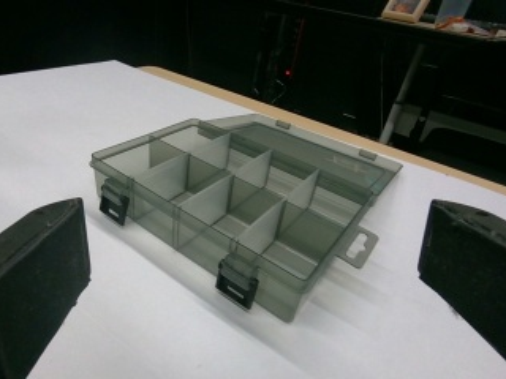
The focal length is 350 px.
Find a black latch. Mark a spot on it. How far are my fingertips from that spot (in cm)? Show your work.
Where the fingertips would meet: at (251, 209), depth ≈ 11.2 cm
Black latch: at (114, 206), depth ≈ 26.5 cm
Ahead = object depth − fingertip depth = 26.5 − 11.2 = 15.3 cm
Right of the fingertips ≈ -9.3 cm
Down from the fingertips ≈ 0.7 cm
Distance = √(ahead² + right² + down²) = √(15.3² + (-9.3)² + 0.7²) = 17.9 cm
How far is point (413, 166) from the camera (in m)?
0.414
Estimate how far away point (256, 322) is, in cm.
21.1
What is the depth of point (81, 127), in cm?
41.1
